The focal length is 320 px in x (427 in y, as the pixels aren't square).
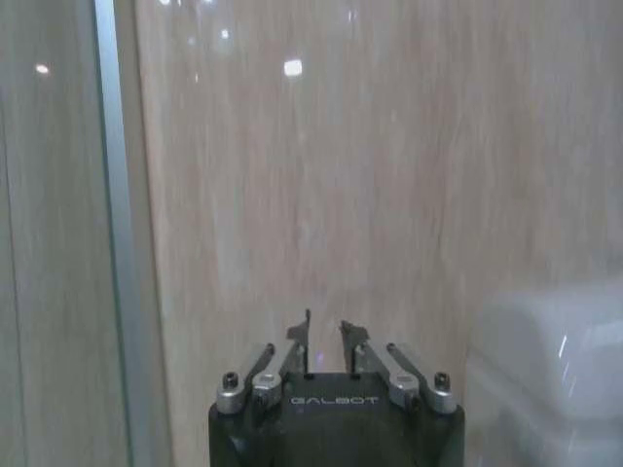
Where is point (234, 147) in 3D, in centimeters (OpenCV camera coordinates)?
(-10.7, -9.5, 42.2)

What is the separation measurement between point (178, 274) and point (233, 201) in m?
0.10

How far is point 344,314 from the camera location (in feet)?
1.33

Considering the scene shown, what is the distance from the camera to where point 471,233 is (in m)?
0.40

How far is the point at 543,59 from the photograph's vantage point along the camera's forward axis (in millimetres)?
409

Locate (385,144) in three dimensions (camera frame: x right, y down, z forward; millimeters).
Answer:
(94, -96, 414)

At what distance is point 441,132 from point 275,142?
8.56 inches

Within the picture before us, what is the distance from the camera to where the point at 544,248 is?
0.40 metres

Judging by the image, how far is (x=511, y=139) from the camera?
0.41 m

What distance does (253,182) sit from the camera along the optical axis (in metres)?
0.42

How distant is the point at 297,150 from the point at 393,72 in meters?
0.15

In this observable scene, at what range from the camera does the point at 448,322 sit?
401 millimetres

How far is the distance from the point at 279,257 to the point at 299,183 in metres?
0.08

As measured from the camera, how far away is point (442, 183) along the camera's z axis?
40.8 centimetres

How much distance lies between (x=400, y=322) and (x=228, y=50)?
1.164ft

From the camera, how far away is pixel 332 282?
409 mm

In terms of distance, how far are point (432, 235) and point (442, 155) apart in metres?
0.08

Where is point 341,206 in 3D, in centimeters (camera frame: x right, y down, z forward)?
(3.5, -3.4, 41.3)
